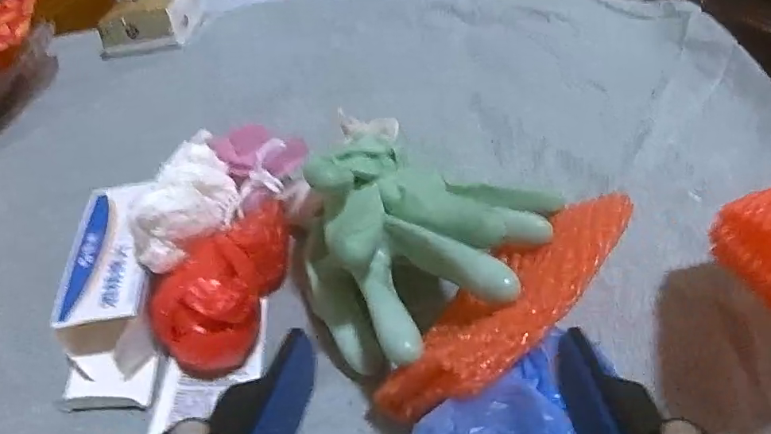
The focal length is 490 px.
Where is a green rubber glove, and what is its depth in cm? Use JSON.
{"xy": [401, 239], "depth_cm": 18.4}
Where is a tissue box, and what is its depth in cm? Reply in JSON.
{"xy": [143, 17], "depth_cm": 44.7}
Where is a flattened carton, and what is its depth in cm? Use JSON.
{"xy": [103, 271], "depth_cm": 19.9}
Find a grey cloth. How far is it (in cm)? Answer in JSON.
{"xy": [433, 80], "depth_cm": 38.2}
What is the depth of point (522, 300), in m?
0.158
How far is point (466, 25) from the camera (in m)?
0.452
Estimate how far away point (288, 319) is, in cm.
22.0
